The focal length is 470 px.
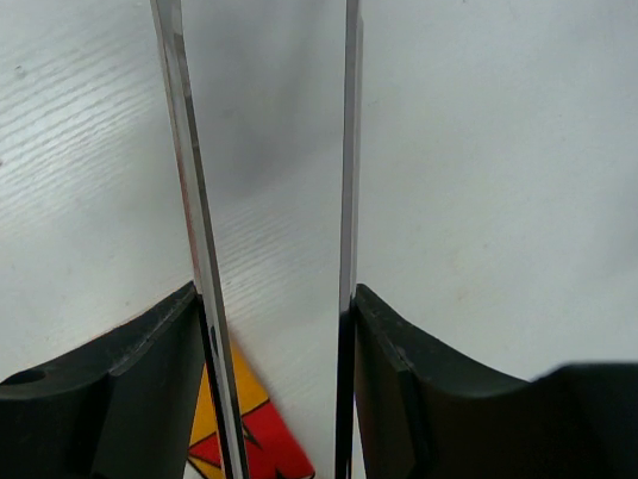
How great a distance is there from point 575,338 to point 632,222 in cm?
8.3

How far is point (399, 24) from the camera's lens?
21.8 cm

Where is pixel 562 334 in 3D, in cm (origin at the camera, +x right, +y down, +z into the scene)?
(16.0, 6.2, 31.2)

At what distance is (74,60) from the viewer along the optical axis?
0.182 metres

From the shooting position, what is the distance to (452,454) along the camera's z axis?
2.17 inches

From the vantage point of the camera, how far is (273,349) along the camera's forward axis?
250 millimetres

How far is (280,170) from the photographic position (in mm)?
221

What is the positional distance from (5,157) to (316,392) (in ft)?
0.638

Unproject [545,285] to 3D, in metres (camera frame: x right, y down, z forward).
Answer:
(0.140, 0.028, 0.295)

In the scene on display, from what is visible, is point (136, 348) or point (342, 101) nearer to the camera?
point (136, 348)

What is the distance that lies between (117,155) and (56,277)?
0.062 meters

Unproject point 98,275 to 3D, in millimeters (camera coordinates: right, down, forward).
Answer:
(-102, 17, 210)

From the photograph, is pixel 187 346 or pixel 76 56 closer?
pixel 187 346

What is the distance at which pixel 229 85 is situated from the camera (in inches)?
7.98

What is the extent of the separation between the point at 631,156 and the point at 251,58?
232 mm

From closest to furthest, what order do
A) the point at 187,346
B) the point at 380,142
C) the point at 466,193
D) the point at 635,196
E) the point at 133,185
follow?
the point at 187,346 < the point at 133,185 < the point at 380,142 < the point at 466,193 < the point at 635,196

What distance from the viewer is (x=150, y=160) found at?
0.663ft

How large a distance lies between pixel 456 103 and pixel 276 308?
139mm

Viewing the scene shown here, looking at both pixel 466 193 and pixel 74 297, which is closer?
pixel 74 297

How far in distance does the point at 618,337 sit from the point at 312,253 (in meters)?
0.237

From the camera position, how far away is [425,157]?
243 mm

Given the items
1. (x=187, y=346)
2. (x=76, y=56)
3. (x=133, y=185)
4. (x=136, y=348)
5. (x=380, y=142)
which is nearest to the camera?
(x=136, y=348)

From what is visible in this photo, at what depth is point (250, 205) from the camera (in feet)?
0.729
